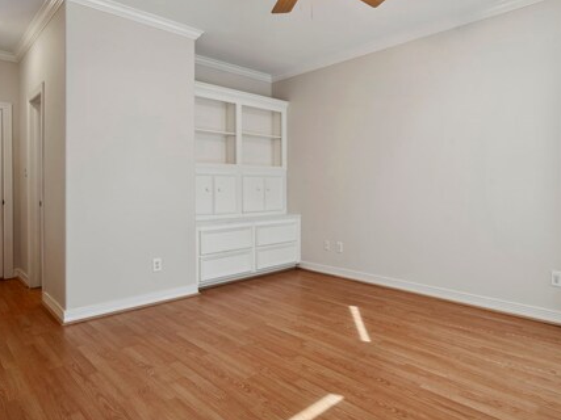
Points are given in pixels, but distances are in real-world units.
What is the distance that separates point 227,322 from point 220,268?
114 cm

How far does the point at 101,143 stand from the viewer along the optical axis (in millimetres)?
3337

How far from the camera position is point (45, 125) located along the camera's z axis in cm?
365

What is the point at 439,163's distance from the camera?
3446 mm

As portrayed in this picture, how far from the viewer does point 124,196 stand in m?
3.48

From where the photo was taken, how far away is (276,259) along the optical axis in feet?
15.7

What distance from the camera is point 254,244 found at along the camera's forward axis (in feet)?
14.9

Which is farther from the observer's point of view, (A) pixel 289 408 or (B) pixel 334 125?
(B) pixel 334 125

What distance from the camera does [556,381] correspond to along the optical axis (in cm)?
200

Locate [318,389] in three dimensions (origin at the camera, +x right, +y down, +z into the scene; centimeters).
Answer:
(22, 98, 210)

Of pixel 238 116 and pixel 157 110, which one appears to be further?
pixel 238 116

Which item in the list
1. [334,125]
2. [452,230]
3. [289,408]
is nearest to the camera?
[289,408]

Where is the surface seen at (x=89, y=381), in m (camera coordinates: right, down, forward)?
(-1.07, 0.97, 2.34)

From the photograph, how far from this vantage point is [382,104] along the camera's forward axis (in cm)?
392

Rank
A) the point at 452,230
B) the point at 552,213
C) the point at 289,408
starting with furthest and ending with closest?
the point at 452,230 > the point at 552,213 > the point at 289,408

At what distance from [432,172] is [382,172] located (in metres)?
0.60

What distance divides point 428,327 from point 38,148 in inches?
169

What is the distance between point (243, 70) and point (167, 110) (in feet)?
5.67

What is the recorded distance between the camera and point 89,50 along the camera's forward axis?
3.23m

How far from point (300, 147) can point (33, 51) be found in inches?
121

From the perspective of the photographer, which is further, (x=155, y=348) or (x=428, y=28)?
(x=428, y=28)

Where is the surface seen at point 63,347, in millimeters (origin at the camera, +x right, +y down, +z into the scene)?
(-1471, 935, 2828)

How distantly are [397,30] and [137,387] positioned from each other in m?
3.71
